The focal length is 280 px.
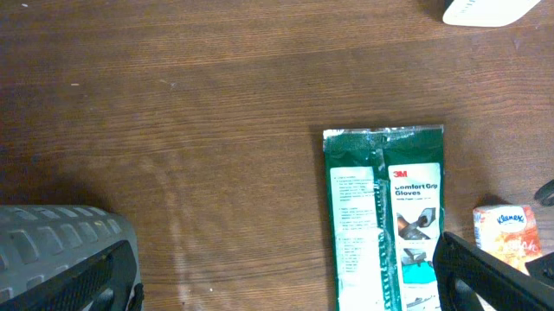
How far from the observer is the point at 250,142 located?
13.64 inches

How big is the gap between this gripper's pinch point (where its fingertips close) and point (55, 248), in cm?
21.2

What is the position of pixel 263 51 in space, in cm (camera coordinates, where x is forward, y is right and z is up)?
(35.6, -1.9, 13.3)

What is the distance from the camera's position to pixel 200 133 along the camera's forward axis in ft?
1.143

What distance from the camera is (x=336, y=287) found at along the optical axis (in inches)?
12.72

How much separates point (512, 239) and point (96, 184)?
0.487 m

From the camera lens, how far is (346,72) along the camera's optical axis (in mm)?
352

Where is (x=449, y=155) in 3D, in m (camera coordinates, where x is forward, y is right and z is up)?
(0.341, 0.210, 0.000)

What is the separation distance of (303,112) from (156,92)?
18.7 centimetres

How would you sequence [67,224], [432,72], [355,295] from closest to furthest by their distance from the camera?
1. [67,224]
2. [355,295]
3. [432,72]

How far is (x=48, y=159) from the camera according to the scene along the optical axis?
34.8 cm

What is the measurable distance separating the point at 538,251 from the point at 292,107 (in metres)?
0.314

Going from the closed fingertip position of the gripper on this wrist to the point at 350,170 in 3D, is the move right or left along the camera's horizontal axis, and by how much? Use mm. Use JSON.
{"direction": "right", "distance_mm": 85}

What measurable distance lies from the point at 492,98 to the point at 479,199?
127mm

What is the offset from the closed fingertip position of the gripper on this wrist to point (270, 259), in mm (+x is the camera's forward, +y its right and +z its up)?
(239, -8, -90)

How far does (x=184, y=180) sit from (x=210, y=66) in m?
0.147

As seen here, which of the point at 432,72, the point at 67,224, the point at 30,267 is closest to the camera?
the point at 30,267

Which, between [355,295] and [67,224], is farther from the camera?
[355,295]

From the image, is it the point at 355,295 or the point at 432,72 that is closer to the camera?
the point at 355,295

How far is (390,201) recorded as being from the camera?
1.065 ft

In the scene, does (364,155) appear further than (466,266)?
Yes

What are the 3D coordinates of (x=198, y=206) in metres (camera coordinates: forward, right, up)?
(0.341, -0.097, -0.062)

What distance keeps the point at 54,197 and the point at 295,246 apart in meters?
0.302

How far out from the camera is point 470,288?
2.69 inches

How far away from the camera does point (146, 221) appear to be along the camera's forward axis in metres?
0.340

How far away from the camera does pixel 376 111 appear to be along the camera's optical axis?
34.8cm

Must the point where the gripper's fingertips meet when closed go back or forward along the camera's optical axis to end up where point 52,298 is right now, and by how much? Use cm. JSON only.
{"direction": "back", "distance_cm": 3.4}
